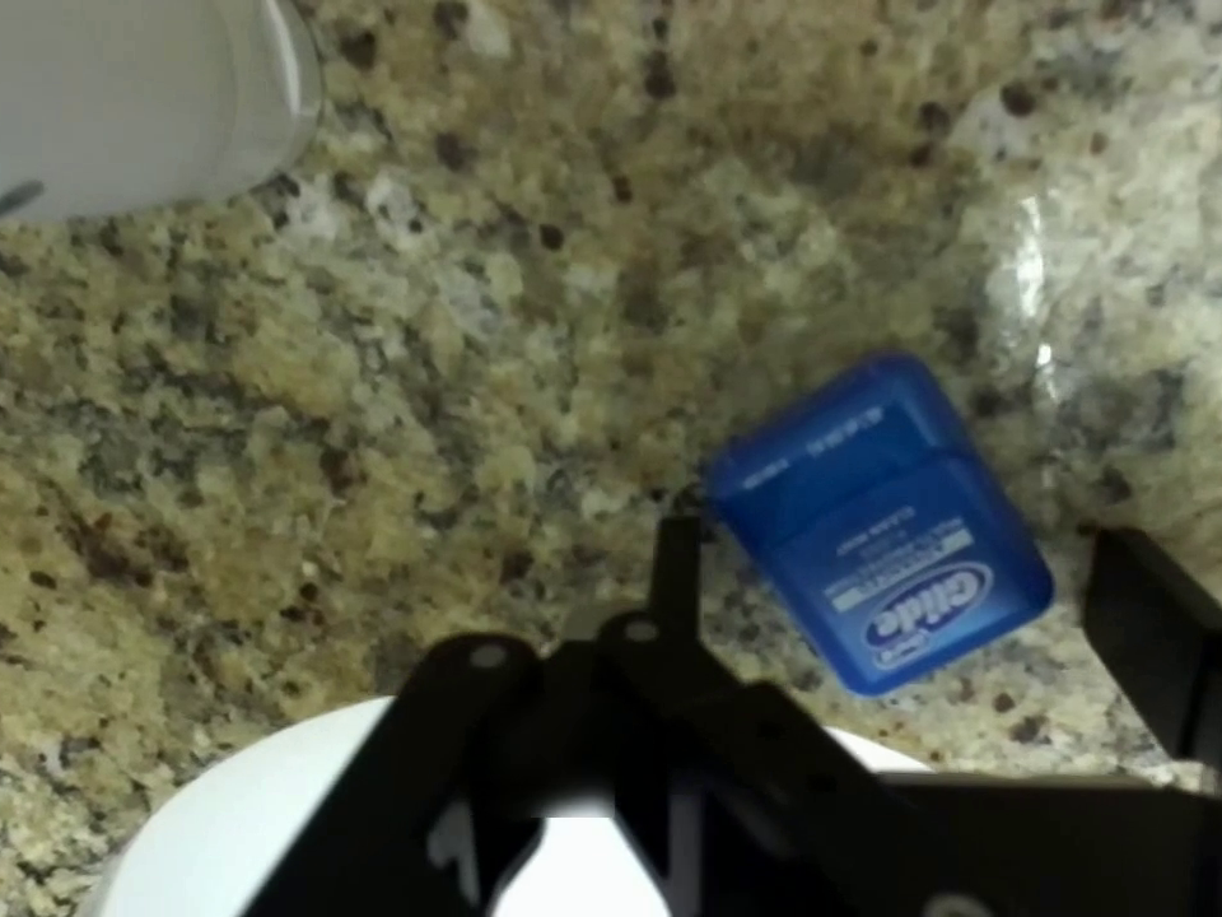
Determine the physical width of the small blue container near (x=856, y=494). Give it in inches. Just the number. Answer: 1.5
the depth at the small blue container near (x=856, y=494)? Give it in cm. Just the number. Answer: 14.4
